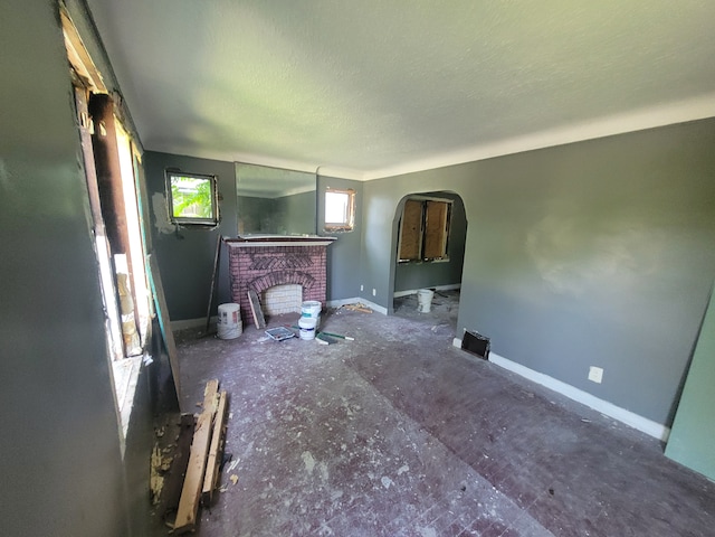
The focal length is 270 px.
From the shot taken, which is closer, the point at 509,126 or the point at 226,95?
the point at 226,95

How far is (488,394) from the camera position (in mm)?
2488

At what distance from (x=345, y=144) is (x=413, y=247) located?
3.11 m

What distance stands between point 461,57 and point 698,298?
87.5 inches

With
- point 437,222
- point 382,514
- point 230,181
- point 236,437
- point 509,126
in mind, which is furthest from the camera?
point 437,222

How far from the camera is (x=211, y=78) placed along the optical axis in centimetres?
171

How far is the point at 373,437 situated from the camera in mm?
1929

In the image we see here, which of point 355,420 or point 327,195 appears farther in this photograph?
point 327,195

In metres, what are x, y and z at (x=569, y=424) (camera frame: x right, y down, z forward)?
(1.66, 1.22, 2.15)

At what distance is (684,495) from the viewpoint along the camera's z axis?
1.62 metres

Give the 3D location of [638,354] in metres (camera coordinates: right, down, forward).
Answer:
(2.15, 0.66, 2.10)

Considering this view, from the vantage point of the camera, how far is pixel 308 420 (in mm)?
2068

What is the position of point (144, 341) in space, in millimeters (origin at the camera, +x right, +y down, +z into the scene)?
(-1291, 444, 1665)

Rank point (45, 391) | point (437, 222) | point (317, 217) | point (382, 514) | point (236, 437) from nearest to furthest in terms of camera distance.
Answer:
1. point (45, 391)
2. point (382, 514)
3. point (236, 437)
4. point (317, 217)
5. point (437, 222)

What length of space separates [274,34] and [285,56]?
0.54 ft

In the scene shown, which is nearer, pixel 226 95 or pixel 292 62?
pixel 292 62

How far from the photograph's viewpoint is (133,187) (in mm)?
2029

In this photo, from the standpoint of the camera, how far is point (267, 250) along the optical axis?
12.8ft

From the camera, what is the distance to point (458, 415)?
2.20 m

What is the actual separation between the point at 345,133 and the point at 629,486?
130 inches

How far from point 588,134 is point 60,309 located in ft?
10.5

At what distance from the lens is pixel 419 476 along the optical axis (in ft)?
5.45

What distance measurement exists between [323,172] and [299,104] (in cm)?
232
